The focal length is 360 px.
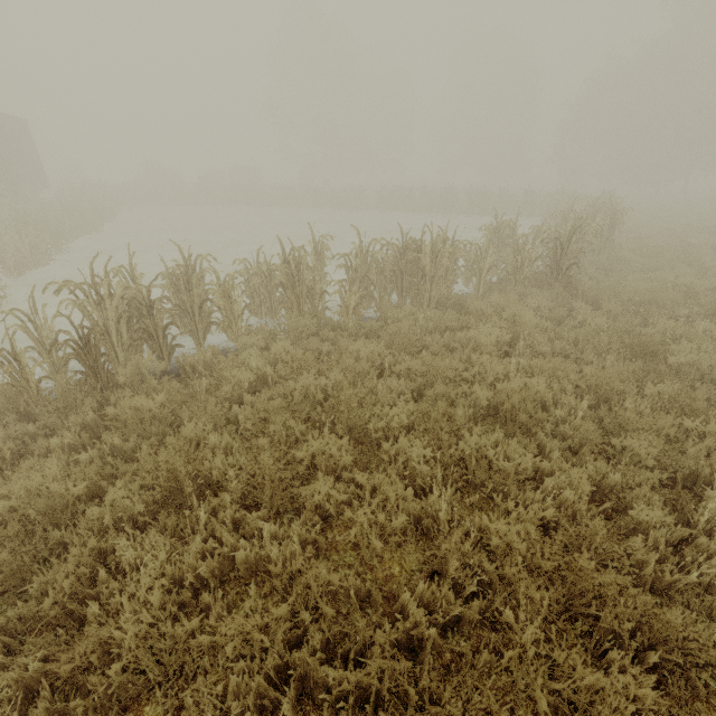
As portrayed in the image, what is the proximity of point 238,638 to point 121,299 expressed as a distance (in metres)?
5.34

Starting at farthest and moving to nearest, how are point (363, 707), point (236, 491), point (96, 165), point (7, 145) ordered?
1. point (96, 165)
2. point (7, 145)
3. point (236, 491)
4. point (363, 707)

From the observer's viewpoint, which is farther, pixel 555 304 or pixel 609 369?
pixel 555 304

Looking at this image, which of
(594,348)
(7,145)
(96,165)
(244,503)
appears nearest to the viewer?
(244,503)

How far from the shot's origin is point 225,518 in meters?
3.16

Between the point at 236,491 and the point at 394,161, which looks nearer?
the point at 236,491

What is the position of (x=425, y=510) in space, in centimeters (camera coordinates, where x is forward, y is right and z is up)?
(345, 65, -147)

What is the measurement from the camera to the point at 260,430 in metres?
4.36

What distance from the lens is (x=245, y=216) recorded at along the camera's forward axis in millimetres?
26375

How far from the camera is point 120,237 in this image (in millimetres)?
19453

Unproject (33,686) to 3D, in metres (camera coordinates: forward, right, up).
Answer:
(2.39, -2.17, -2.19)

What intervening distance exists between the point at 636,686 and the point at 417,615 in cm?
135

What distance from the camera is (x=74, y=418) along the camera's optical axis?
4410 mm

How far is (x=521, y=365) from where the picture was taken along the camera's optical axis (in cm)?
589

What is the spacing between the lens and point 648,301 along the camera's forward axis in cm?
851

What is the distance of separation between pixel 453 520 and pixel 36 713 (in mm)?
3177

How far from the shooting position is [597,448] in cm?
452

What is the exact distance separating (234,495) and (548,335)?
20.7 ft

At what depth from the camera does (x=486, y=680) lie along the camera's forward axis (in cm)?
248

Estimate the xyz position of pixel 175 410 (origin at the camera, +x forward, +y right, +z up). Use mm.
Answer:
(4840, -2473, -703)

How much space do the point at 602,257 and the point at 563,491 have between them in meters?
10.6

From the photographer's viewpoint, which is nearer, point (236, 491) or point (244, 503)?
point (236, 491)
